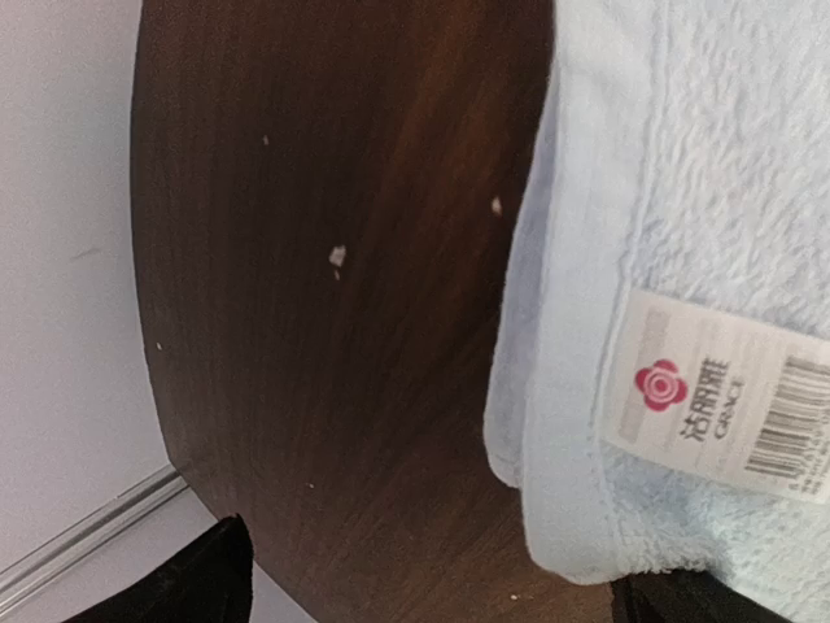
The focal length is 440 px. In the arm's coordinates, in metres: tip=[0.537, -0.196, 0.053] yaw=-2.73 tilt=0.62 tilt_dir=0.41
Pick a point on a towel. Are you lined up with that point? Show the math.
Towel: pixel (678, 184)
Going straight down, the gripper lands at: (508, 463)
Error right in the image ≈ 0.032 m
Error up in the image ≈ 0.083 m
Image right, in the arm's axes = (cos(yaw), sin(yaw)) = (cos(-2.73), sin(-2.73)) = (-0.916, -0.400)
Image up, in the arm's axes = (-sin(yaw), cos(yaw)) = (0.400, -0.916)
Move = error right * image right + error up * image up = 0.032 * (-0.916, -0.400) + 0.083 * (0.400, -0.916) = (0.004, -0.089) m
New position = tip + move = (0.537, -0.196) + (0.004, -0.089) = (0.541, -0.285) m
Distance to move = sqrt(0.004^2 + (-0.089)^2) = 0.089 m
Lined up (within 0.02 m)? 0.089 >= 0.02, so no
